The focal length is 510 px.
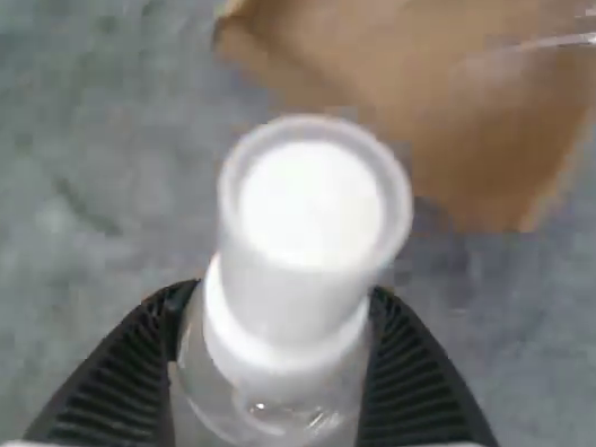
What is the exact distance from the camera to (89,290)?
229mm

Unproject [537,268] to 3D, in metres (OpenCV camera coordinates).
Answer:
(0.131, 0.024, 0.280)

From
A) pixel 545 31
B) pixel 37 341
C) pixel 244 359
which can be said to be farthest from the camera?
pixel 545 31

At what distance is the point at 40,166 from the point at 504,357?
24.8 centimetres

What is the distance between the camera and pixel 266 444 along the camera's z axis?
11.7 cm

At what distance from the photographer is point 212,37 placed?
24.2 centimetres

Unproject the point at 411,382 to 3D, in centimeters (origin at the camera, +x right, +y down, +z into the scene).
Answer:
(2.1, 2.9, 9.4)

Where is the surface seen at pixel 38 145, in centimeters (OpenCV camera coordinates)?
(-11.5, -3.5, 22.5)

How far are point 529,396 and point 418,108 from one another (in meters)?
0.17

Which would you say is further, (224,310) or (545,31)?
(545,31)

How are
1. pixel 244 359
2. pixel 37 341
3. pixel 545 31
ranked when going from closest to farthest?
pixel 244 359
pixel 37 341
pixel 545 31

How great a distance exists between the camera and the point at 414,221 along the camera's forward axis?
0.26m

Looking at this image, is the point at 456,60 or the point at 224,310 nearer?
the point at 224,310

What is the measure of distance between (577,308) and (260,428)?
0.24 metres

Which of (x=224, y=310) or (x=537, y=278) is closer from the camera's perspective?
(x=224, y=310)

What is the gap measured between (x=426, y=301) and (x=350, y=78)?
0.12 m

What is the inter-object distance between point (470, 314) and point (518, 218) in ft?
0.23

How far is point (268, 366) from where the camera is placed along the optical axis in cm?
9.2

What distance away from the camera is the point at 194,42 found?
0.24 m

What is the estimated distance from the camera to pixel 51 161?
22.6cm

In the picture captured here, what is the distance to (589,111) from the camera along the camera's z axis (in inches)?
8.90

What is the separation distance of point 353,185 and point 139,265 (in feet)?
0.61

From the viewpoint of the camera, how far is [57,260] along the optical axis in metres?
0.23
